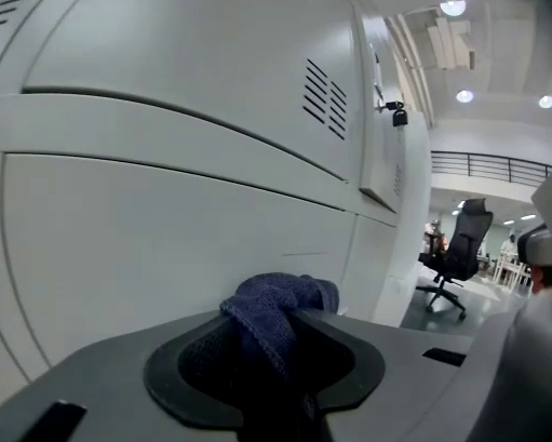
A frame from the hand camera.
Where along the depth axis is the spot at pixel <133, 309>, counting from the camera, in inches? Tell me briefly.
2.5 inches.
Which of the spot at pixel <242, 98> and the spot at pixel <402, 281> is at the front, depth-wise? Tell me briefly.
The spot at pixel <242, 98>.
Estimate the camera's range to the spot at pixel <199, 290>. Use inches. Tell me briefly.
3.5 inches, roughly.
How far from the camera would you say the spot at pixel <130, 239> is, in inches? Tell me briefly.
2.4 inches, roughly.
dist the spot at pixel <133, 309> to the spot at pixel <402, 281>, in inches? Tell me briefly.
About 21.2 inches, straight-line.
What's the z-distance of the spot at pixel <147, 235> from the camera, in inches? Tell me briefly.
I'd say 2.6 inches.
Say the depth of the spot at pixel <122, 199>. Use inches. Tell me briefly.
Around 2.3 inches.
